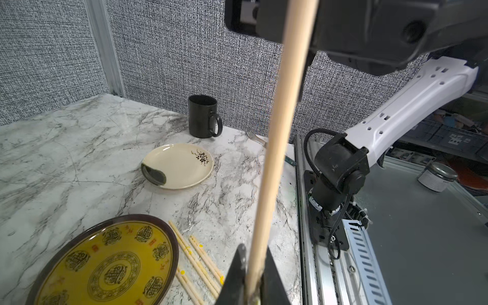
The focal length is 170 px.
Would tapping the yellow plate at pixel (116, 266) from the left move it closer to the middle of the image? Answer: yes
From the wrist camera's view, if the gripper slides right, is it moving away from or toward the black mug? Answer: away from
